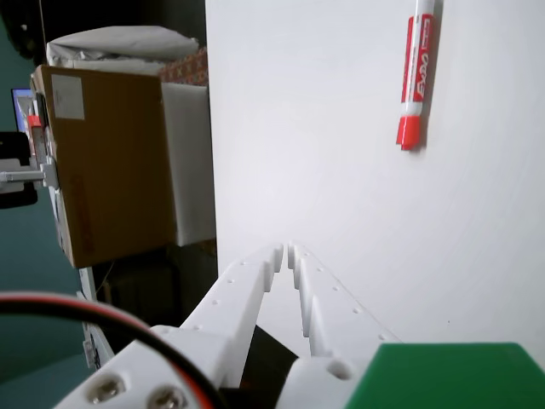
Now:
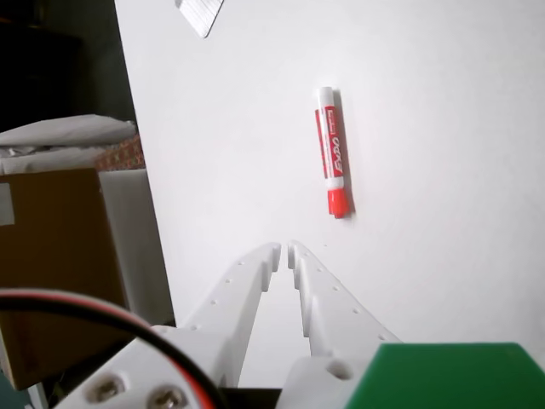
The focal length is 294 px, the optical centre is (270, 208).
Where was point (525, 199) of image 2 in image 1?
out of view
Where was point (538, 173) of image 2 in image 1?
out of view
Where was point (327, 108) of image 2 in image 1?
[424, 16]
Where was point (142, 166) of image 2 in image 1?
[203, 84]
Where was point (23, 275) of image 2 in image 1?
[88, 169]
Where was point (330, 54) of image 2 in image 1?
out of view
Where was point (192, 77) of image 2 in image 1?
out of view
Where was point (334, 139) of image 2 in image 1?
[423, 55]
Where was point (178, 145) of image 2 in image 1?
[244, 55]
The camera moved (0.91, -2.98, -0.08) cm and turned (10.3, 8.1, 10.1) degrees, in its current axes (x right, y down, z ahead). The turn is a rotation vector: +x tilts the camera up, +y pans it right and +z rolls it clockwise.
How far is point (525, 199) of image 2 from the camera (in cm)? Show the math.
Match in image 1: out of view, so can't triangulate
Depth by eye ≈ 19.8 cm
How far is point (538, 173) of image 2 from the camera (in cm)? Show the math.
Match in image 1: out of view, so can't triangulate
Depth by eye ≈ 19.1 cm
